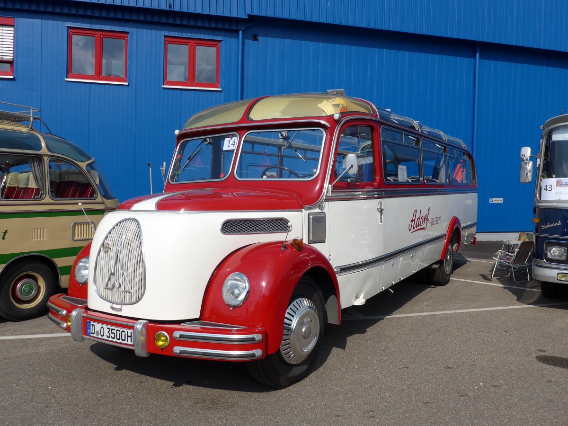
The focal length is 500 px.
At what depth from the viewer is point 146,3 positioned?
11016 mm

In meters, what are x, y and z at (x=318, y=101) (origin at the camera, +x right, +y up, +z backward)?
(0.32, 1.04, -4.64)

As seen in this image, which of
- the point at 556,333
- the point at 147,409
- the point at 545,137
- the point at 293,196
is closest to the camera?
the point at 147,409

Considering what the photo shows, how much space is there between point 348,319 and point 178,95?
7808mm

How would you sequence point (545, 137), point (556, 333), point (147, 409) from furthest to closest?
point (545, 137), point (556, 333), point (147, 409)

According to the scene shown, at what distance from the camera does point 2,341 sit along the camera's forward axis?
4984mm

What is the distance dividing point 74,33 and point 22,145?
624 centimetres

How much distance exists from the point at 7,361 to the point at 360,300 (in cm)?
324

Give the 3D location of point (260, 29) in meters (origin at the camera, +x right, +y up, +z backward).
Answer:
(-0.58, 4.45, -12.02)

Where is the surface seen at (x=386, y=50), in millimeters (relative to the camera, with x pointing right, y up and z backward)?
(2672, 4247, -13016)

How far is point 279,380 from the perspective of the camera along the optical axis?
368cm

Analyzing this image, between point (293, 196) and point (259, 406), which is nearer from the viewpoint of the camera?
point (259, 406)

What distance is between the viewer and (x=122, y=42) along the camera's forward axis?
11.4 metres

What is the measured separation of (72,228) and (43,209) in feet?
1.44

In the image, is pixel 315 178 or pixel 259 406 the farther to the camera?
pixel 315 178

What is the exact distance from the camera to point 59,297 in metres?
4.05

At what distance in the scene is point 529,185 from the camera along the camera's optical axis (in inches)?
574

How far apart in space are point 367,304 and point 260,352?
11.7 feet

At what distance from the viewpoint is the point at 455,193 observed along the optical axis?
825cm

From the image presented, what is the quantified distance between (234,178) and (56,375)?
2.24 metres

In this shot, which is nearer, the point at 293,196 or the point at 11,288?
the point at 293,196

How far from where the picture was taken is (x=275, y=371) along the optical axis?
3.63m

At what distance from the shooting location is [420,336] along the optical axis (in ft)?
16.8
